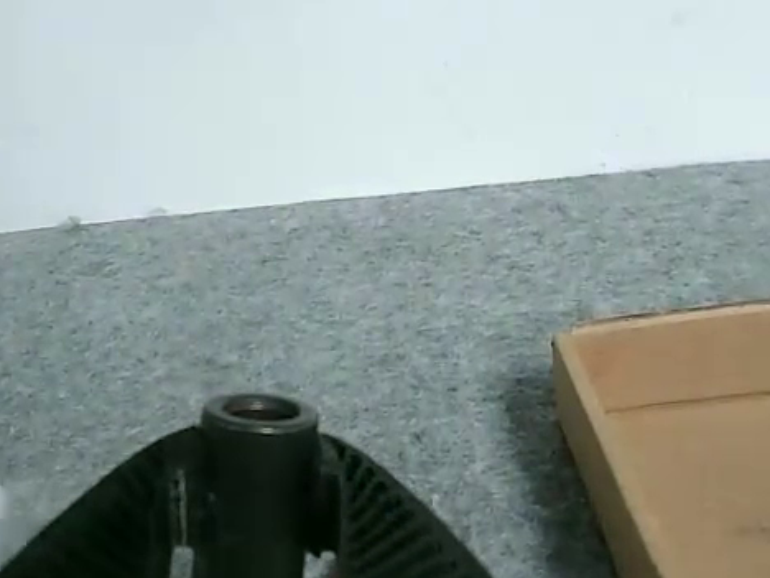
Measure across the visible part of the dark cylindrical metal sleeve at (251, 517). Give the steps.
Actual span ≈ 1.7 cm
Endpoints: (203, 513), (306, 522)
Span in the image = √((306 - 203)² + (522 - 513)²) = 103 px
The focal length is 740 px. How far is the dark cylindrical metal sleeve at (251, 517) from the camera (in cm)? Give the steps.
Depth = focal length · actual span / span in the image = 740 · 1.7 / 103 = 12.2 cm
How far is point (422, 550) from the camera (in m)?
0.10
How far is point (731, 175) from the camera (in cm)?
39.3
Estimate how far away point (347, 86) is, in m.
0.41
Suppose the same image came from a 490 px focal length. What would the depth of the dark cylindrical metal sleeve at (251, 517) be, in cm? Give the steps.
Depth = focal length · actual span / span in the image = 490 · 1.7 / 103 = 8.1 cm
